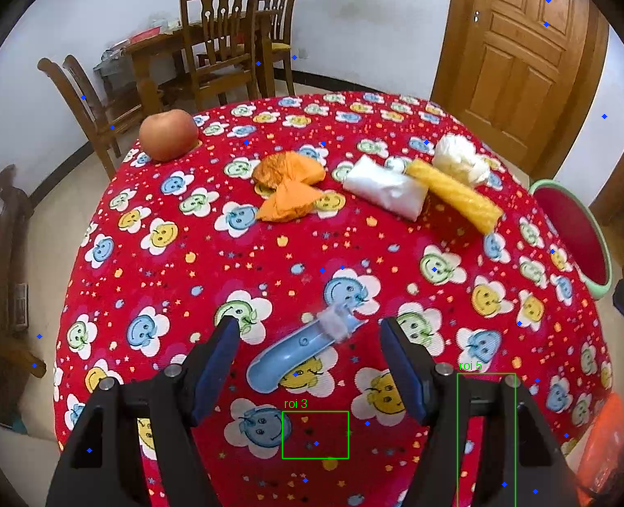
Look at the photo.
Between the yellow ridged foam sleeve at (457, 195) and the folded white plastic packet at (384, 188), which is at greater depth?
the folded white plastic packet

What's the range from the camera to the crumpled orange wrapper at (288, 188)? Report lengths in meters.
0.194 meters

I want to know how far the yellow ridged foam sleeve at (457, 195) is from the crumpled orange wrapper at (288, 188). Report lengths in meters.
0.128 meters

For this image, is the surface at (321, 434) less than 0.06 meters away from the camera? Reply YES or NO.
NO

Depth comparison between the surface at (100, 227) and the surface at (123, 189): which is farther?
the surface at (123, 189)

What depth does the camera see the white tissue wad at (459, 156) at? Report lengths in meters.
0.177 meters

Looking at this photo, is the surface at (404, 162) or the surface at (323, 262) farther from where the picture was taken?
the surface at (404, 162)

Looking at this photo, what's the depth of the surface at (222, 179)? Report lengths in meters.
0.230 meters

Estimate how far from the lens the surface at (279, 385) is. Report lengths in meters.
0.129 meters

